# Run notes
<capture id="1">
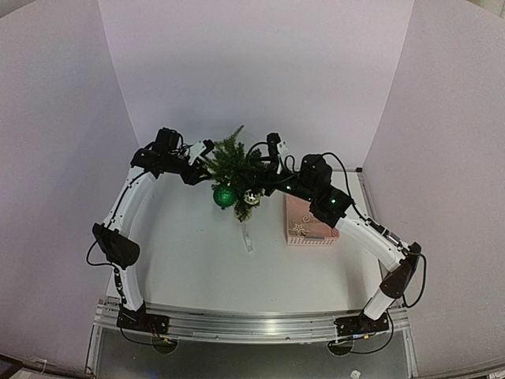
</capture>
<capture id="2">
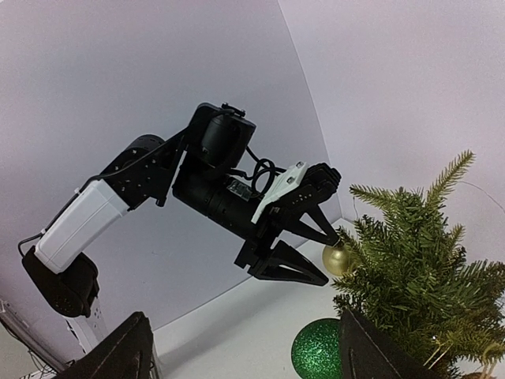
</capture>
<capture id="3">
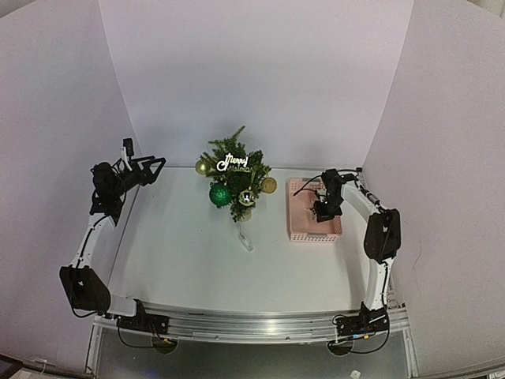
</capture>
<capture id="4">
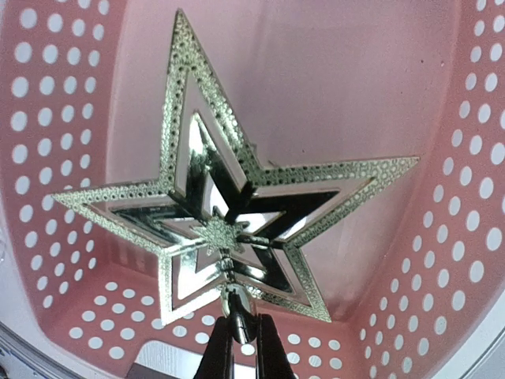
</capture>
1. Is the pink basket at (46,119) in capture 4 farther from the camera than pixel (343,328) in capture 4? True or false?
false
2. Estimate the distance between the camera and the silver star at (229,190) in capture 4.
8.8 cm
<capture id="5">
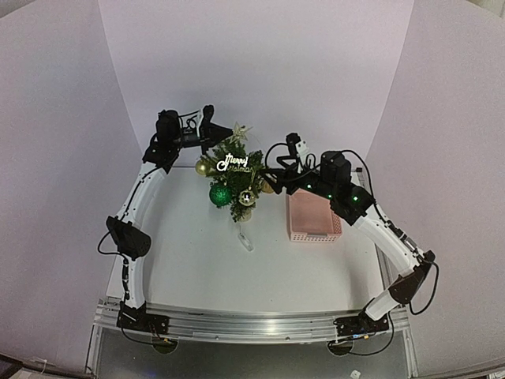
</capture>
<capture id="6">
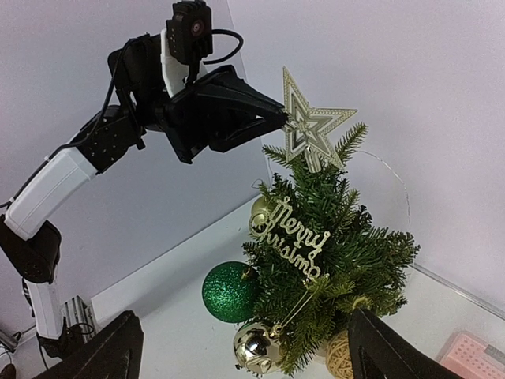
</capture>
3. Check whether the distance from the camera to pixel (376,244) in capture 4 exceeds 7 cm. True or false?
true
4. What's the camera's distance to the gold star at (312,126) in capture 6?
20.2 cm
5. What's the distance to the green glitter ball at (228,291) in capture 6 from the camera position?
28.7 cm
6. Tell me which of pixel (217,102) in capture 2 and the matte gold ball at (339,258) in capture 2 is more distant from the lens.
pixel (217,102) in capture 2
